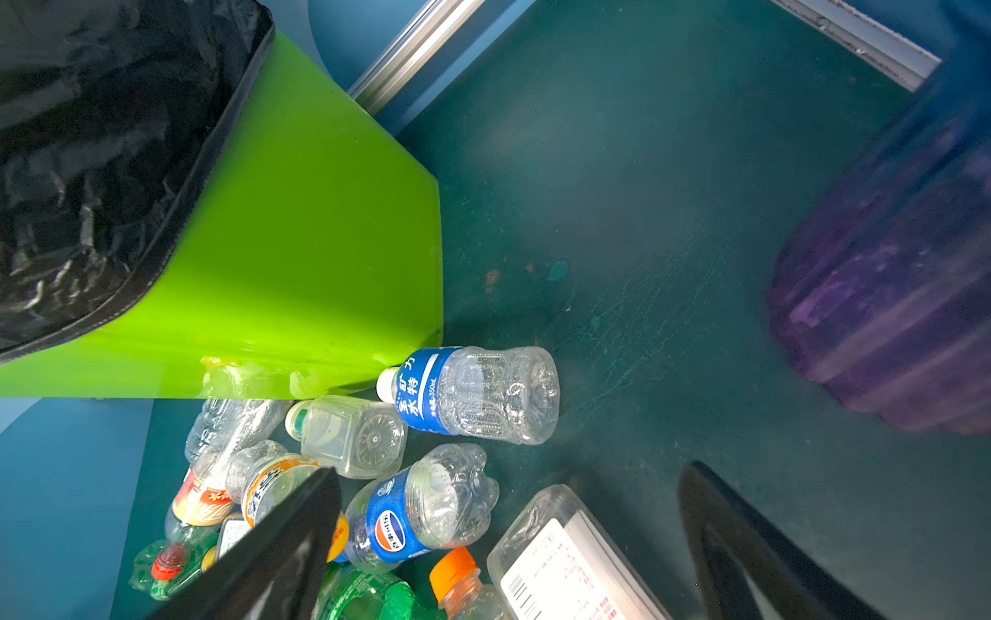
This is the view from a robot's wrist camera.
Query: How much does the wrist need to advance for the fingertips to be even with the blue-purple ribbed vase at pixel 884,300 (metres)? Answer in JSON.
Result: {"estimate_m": 0.028}
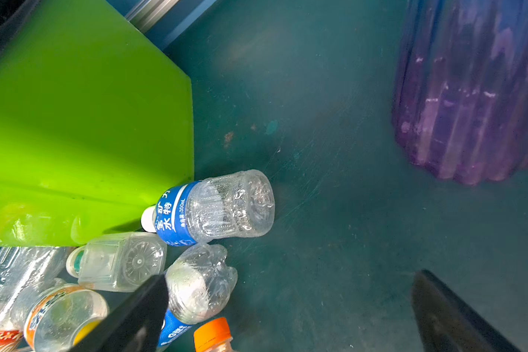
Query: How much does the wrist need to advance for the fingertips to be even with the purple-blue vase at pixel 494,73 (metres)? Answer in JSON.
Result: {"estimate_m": 0.045}
